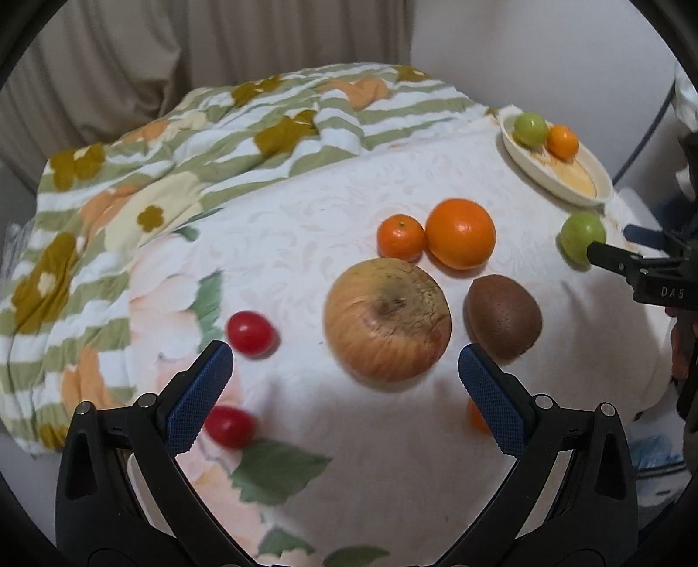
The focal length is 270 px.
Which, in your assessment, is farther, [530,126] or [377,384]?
[530,126]

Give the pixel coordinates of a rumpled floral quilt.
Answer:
(143, 183)

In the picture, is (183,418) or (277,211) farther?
(277,211)

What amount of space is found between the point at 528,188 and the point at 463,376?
10.62 inches

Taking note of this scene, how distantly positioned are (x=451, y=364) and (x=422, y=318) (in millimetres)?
67

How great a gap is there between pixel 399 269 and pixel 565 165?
36.7cm

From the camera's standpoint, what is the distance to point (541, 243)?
21.5 cm

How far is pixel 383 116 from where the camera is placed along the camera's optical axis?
0.698m

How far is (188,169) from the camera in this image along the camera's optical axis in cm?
51.9

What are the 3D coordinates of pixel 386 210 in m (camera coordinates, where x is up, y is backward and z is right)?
(0.051, -0.238, 0.036)

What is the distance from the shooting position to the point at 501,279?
162 mm

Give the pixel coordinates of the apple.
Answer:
(578, 236)

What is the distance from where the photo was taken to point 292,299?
194mm

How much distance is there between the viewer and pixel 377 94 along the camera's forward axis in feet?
2.451

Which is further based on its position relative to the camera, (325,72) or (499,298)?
(325,72)

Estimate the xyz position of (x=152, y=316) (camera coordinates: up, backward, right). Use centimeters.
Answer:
(-4.2, -18.4, -16.7)

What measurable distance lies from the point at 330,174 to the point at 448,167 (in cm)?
13.2

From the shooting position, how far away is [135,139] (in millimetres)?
597

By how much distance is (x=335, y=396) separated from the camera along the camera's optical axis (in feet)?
0.516
